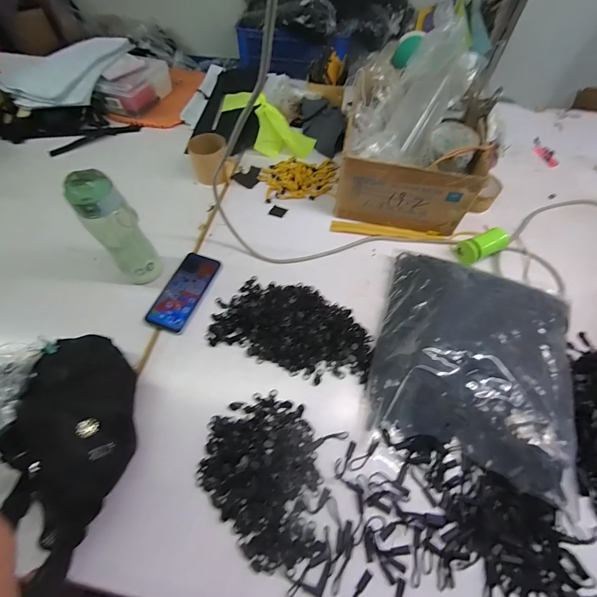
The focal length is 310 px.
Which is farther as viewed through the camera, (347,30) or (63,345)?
(347,30)

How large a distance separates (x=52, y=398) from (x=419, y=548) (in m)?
0.50

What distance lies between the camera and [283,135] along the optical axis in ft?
2.50

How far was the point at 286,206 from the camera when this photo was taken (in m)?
0.69

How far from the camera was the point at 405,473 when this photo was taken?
0.43 meters

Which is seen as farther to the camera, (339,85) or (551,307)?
(339,85)

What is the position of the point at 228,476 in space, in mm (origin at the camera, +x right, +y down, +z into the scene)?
(-93, 238, 411)

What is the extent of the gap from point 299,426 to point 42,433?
324 mm

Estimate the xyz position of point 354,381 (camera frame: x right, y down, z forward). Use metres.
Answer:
(0.089, 0.133, 0.494)

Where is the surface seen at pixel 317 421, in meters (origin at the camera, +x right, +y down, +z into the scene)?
(0.028, 0.183, 0.460)

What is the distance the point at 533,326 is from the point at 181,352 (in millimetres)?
561

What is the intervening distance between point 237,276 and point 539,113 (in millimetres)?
1022

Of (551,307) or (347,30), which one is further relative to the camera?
(347,30)

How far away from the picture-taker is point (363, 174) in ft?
1.88

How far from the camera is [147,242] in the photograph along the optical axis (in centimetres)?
54.6

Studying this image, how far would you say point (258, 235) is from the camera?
66.6 cm

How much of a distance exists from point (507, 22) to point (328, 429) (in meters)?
2.27

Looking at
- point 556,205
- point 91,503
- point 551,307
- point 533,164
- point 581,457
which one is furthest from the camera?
point 533,164

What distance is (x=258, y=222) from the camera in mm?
672

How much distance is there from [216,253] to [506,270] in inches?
22.83

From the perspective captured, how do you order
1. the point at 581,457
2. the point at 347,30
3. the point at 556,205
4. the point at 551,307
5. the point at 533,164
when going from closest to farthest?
the point at 581,457
the point at 551,307
the point at 556,205
the point at 533,164
the point at 347,30

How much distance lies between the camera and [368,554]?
37.8 cm

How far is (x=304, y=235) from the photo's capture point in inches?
26.71
